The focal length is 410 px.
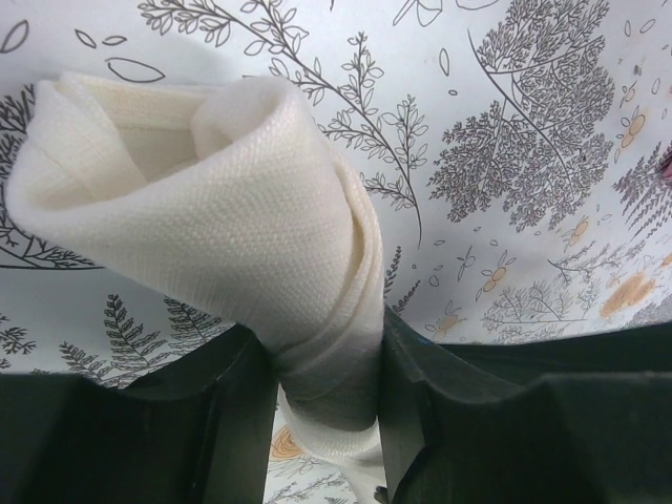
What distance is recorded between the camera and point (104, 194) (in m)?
0.094

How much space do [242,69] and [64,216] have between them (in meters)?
0.052

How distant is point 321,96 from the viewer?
0.113m

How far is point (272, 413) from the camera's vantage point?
12.7 centimetres

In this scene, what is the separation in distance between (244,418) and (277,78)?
0.076 meters

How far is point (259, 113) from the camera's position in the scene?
3.56 inches

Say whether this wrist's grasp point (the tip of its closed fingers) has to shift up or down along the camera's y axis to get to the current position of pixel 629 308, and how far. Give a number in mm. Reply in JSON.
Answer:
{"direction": "down", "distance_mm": 30}

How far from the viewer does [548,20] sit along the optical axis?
0.134m

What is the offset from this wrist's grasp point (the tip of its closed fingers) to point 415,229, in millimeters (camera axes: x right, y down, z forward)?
(36, -28, 14)

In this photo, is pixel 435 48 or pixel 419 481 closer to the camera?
pixel 419 481

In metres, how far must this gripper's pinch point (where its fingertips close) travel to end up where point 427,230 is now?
0.054

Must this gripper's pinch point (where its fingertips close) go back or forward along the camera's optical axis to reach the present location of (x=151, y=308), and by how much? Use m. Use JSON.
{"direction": "back", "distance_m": 0.023}

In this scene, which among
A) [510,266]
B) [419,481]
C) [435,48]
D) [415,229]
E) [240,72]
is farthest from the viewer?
[510,266]

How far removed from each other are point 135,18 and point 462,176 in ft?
0.393

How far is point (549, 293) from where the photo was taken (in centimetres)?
26.4

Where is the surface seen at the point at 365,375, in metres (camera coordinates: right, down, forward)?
(0.011, 0.034, 0.116)

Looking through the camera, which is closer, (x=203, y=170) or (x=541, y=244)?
(x=203, y=170)

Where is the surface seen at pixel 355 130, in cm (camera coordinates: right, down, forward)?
(0.8, -3.8, 12.4)

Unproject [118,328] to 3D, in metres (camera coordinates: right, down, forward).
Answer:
(-0.064, 0.022, 0.125)

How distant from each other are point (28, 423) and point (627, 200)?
29.1 centimetres

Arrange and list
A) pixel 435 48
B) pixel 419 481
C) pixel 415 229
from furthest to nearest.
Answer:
1. pixel 415 229
2. pixel 435 48
3. pixel 419 481

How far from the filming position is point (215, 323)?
0.466 feet

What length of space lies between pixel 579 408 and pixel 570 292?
0.950ft

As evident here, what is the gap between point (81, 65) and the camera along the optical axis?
0.084 metres

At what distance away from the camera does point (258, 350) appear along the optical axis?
0.101 metres

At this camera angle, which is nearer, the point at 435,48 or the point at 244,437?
the point at 244,437

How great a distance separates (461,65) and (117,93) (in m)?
0.099
